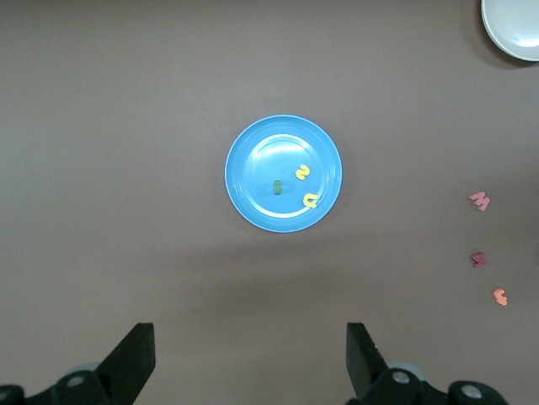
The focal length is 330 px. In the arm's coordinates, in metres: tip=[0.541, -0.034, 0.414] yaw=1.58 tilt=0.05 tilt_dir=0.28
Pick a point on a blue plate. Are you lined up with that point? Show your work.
Blue plate: at (283, 169)
Spot straight below the gripper: (263, 209)
Error right in the image: about 0.037 m
Error up in the image: about 0.070 m
Image right, in the arm's axes = (cos(yaw), sin(yaw)) = (cos(1.58), sin(1.58)) = (-0.009, 1.000)
Image up, in the arm's axes = (-sin(yaw), cos(yaw)) = (-1.000, -0.009)
Move = error right * image right + error up * image up = 0.037 * (-0.009, 1.000) + 0.070 * (-1.000, -0.009) = (-0.070, 0.036) m
New position = tip + move = (0.541, -0.034) + (-0.070, 0.036) = (0.471, 0.002) m
Length of the move = sqrt((-0.070)^2 + 0.036^2) = 0.079 m
Lined up (within 0.02 m)? 0.079 >= 0.02, so no
